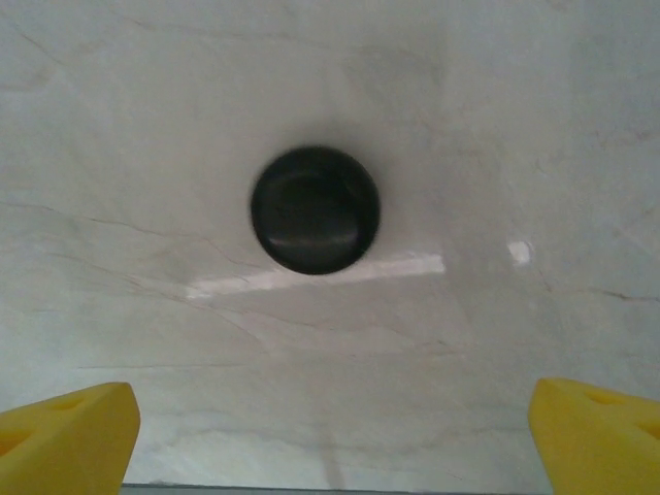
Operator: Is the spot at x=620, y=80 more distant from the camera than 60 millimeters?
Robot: yep
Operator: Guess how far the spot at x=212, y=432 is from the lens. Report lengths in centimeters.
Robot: It's 22.9 centimeters away.
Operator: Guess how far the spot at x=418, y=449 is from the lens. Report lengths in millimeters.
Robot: About 208 millimeters from the camera.
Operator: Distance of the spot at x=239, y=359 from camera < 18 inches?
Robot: yep
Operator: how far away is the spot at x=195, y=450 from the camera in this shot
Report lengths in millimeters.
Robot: The spot at x=195, y=450 sits about 238 millimeters away.
